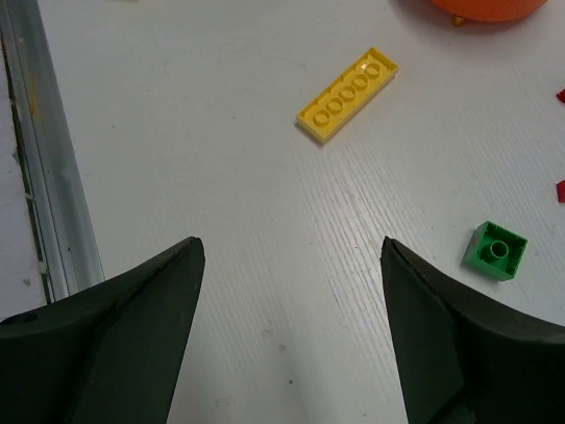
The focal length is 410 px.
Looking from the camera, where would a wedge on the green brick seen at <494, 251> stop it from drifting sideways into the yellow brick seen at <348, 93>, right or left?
left
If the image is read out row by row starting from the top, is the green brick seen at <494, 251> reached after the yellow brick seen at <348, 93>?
yes
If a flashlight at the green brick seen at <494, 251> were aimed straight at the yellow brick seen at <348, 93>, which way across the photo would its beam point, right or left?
left
